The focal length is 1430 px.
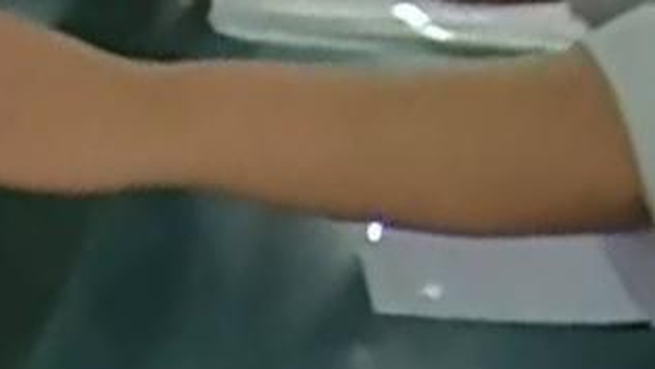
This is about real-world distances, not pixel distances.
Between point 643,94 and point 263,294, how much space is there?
0.973 ft

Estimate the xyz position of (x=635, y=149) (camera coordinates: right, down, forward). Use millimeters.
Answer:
(123, -14, 594)

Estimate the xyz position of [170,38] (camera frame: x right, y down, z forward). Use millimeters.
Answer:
(-146, -135, 1323)

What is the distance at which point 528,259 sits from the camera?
0.74m

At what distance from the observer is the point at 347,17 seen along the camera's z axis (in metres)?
1.19

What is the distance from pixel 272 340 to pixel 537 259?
0.16m

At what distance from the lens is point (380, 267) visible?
80.5 cm

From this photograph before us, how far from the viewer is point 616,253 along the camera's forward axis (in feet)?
2.31

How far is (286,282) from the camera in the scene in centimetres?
81.8

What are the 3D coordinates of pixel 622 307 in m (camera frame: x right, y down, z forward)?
(0.143, 0.060, 0.715)

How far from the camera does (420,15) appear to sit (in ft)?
3.70

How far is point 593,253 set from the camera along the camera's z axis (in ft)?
2.34

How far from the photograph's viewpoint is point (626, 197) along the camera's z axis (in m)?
0.61

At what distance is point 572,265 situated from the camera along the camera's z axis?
0.73 metres

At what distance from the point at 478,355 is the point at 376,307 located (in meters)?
0.08
